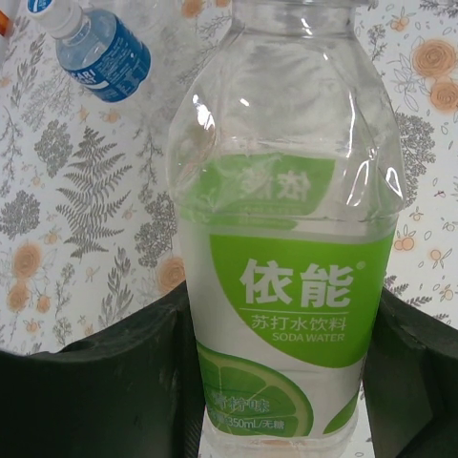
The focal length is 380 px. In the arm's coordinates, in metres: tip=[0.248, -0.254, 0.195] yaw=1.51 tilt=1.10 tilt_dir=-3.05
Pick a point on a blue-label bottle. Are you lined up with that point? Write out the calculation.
Blue-label bottle: at (103, 52)
Spot straight below the gripper: (283, 276)
Error right in the picture ≈ -0.174 m
Error up in the picture ≈ 0.191 m
Picture right, in the arm's axes = (cos(yaw), sin(yaw)) = (cos(1.51), sin(1.51)) = (0.061, 0.998)
Picture up, in the arm's axes = (-sin(yaw), cos(yaw)) = (-0.998, 0.061)
Move = error right · picture right + error up · picture up = -0.174 · (0.061, 0.998) + 0.191 · (-0.998, 0.061) = (-0.201, -0.162) m
Target = tip + move = (0.248, -0.254) + (-0.201, -0.162) = (0.047, -0.416) m
Length of the move = √((-0.201)² + (-0.162)²) = 0.258 m
Lined up (within 0.02 m)? 0.258 ≥ 0.02, so no
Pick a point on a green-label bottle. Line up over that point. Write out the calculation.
Green-label bottle: at (284, 191)
Spot straight below the gripper: (283, 276)
Error right in the picture ≈ 0.019 m
Error up in the picture ≈ 0.013 m
Picture right, in the arm's axes = (cos(yaw), sin(yaw)) = (cos(1.51), sin(1.51)) = (0.061, 0.998)
Picture up, in the arm's axes = (-sin(yaw), cos(yaw)) = (-0.998, 0.061)
Move = error right · picture right + error up · picture up = 0.019 · (0.061, 0.998) + 0.013 · (-0.998, 0.061) = (-0.012, 0.020) m
Target = tip + move = (0.248, -0.254) + (-0.012, 0.020) = (0.236, -0.234) m
Length of the move = √((-0.012)² + 0.020²) = 0.023 m
Lined up to begin with (within 0.02 m)? 0.023 ≥ 0.02, so no
